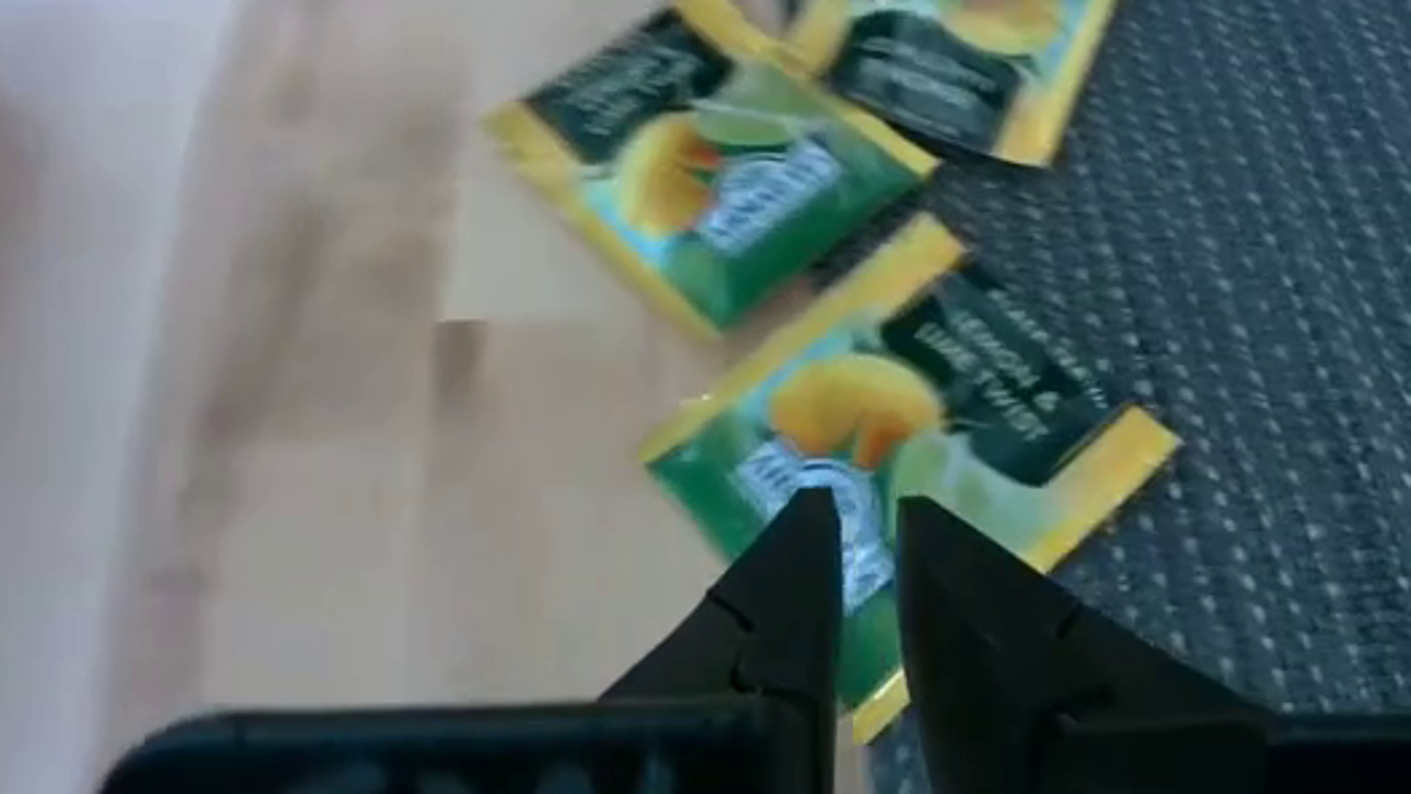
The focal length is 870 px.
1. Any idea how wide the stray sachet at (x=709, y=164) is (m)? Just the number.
0.061
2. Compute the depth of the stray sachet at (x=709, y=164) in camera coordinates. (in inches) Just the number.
7.2
